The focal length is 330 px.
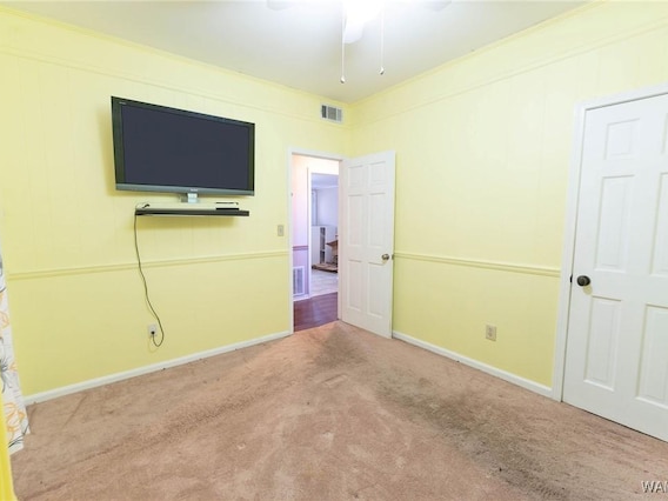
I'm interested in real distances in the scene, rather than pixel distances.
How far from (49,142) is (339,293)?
10.3ft

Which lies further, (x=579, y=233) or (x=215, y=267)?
(x=215, y=267)

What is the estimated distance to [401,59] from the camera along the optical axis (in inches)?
112

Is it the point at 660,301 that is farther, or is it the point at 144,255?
the point at 144,255

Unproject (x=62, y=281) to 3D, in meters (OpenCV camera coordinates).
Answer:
(-2.01, 0.23, 2.33)

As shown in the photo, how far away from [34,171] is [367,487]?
2.89 metres

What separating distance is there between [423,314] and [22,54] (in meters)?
3.79

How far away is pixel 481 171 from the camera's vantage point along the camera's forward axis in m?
2.82

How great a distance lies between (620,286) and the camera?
2.17 meters

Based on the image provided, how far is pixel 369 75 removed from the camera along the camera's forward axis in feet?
10.4

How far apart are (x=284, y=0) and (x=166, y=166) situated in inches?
61.3

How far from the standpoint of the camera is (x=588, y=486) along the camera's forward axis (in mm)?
1693

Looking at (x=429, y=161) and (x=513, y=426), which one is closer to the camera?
(x=513, y=426)

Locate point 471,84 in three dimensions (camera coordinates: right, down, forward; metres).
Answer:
(1.16, -1.42, 2.83)

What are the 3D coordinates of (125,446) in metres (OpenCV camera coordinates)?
(-1.23, 1.15, 1.87)

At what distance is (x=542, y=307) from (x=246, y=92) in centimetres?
318

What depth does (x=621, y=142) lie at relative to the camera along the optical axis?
2115 millimetres

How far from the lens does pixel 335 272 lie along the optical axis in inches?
300

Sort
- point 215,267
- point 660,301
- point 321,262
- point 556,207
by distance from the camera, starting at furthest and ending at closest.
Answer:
point 321,262 > point 215,267 > point 556,207 > point 660,301

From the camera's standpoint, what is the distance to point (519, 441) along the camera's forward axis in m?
2.00

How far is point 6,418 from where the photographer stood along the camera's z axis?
1.64 metres

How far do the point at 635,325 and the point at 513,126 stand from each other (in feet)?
5.20

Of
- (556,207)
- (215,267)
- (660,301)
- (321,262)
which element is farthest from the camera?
(321,262)
